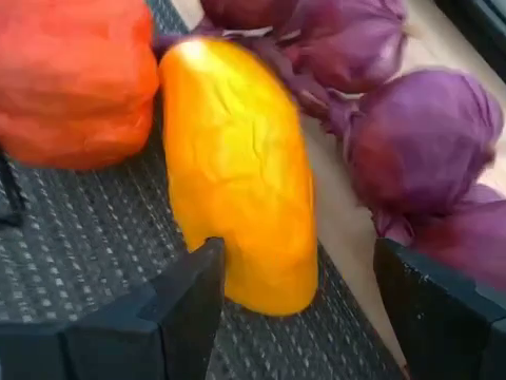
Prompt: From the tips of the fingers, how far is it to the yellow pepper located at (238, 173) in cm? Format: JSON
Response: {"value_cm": 3.3}

